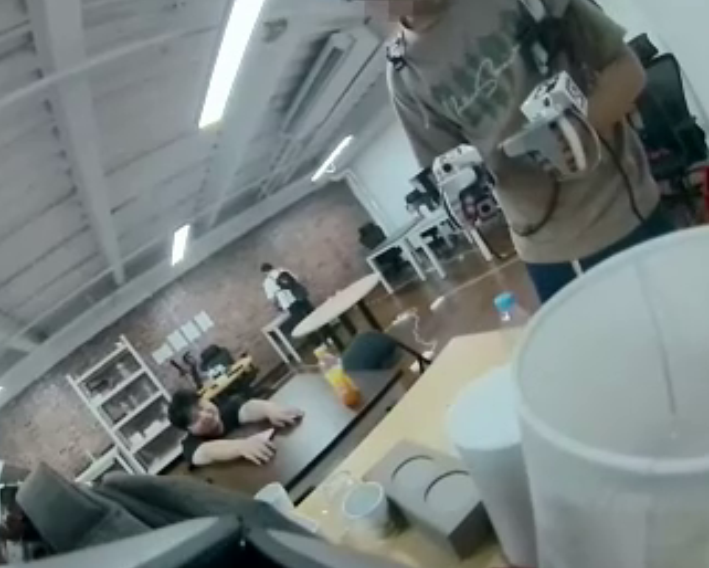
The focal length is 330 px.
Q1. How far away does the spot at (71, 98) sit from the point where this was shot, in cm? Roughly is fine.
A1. 136

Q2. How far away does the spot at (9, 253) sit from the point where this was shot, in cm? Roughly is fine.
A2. 194

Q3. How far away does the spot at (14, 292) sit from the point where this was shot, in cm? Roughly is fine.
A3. 229

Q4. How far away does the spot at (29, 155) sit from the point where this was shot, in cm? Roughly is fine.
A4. 158

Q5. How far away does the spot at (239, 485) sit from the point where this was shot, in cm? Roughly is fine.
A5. 92

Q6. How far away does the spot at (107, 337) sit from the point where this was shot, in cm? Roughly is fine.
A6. 358

